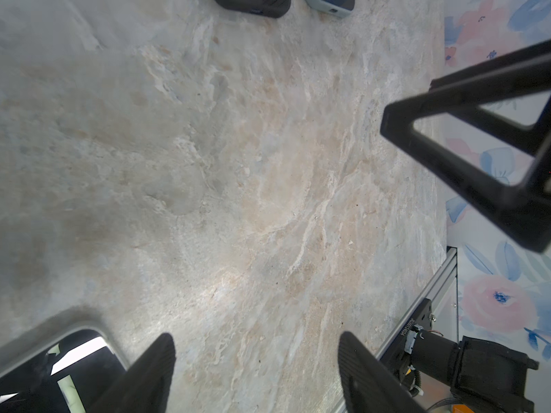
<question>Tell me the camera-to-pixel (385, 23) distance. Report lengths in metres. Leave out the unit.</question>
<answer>0.324</answer>
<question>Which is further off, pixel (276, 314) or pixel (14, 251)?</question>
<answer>pixel (276, 314)</answer>
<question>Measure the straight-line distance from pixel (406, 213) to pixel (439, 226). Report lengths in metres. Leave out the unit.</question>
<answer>0.180</answer>
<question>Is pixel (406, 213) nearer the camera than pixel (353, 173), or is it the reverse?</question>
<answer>pixel (353, 173)</answer>
